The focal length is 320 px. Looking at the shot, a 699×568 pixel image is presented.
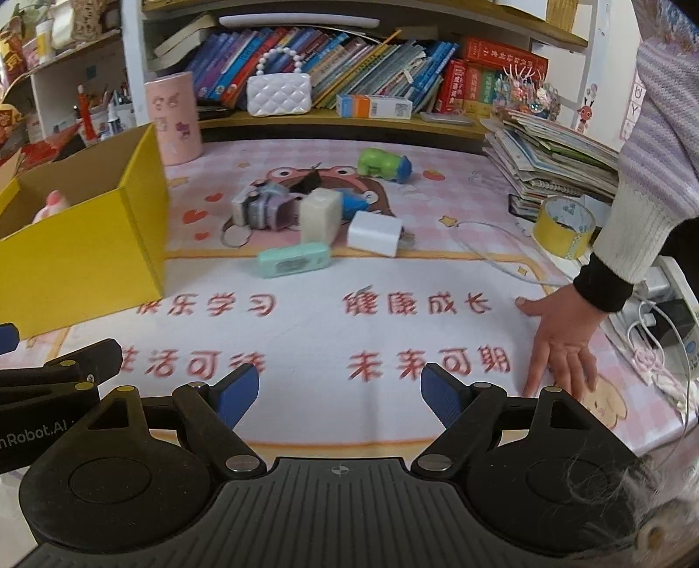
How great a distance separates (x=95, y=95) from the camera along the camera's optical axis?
0.60 m

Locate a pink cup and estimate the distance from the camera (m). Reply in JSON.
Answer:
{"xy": [174, 118], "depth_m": 0.436}

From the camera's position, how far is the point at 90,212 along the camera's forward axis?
188mm

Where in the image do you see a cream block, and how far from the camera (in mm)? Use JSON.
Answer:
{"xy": [321, 215], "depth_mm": 298}

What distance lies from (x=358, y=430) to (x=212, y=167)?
46.0 cm

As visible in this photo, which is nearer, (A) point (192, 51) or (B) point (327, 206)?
(B) point (327, 206)

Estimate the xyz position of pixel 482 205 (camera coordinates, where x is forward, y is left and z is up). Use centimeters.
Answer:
(42.2, -20.5, 12.1)

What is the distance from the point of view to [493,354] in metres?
0.24

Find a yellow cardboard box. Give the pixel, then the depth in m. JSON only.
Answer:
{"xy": [79, 262], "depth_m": 0.208}

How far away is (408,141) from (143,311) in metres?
0.57

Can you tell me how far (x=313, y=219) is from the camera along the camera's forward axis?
30.4 cm

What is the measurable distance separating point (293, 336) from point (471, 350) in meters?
0.14

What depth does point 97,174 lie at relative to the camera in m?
0.33

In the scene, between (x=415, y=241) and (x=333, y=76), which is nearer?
(x=415, y=241)

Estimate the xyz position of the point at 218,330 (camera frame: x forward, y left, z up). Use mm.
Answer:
(254, 98, -32)

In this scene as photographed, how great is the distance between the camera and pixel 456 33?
542 mm

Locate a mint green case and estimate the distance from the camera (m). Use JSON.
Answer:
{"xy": [294, 260], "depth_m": 0.293}

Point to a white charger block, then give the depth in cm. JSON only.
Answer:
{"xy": [375, 233], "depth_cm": 31.3}

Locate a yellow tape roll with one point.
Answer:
[565, 227]

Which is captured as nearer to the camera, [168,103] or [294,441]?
[294,441]

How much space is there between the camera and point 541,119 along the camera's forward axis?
0.40 m

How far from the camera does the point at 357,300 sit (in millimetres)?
282

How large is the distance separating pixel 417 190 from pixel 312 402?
33.6 cm
